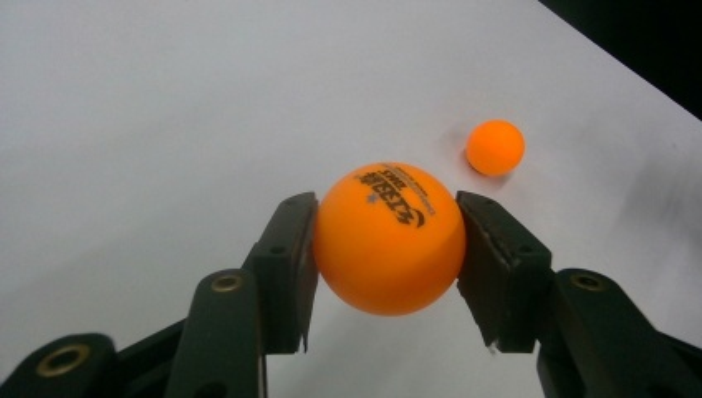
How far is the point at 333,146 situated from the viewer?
247 mm

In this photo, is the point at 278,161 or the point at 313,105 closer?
the point at 278,161

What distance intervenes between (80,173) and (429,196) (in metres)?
0.199

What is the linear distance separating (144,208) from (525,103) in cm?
32.4

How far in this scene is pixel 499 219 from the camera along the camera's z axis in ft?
0.265

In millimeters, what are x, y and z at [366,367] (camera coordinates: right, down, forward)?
(8, 85, 181)

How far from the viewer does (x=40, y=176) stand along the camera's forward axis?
0.603 ft

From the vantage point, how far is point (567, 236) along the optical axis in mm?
263

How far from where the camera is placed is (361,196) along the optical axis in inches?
2.85

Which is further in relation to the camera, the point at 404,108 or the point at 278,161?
the point at 404,108

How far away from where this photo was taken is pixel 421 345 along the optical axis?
19.4cm

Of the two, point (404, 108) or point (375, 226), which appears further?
point (404, 108)

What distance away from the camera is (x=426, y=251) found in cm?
7.0

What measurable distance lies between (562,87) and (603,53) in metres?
0.124

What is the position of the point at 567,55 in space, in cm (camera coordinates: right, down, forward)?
(24.4, -16.3, 40.4)

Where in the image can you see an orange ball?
(388, 236)

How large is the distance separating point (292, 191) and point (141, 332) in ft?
0.346

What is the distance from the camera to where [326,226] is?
0.254ft
